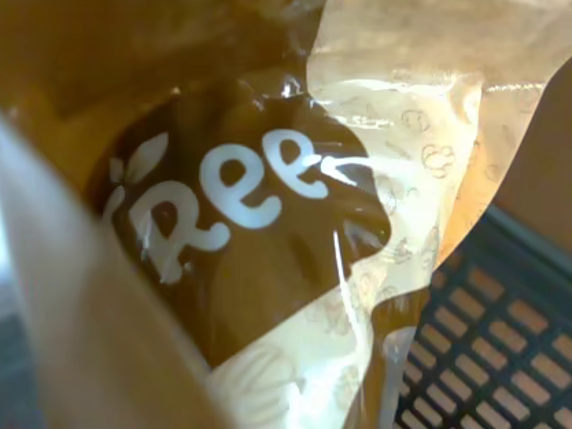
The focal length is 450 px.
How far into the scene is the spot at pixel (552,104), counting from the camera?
About 0.771 m.
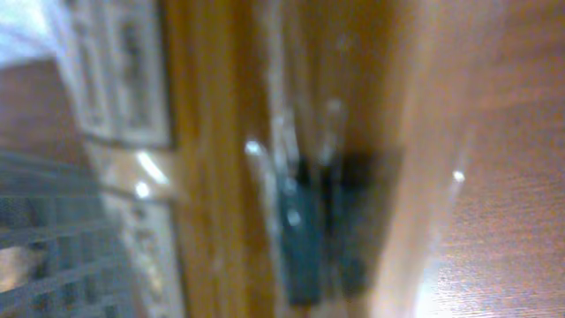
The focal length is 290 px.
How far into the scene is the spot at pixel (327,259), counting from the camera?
About 0.286 m.
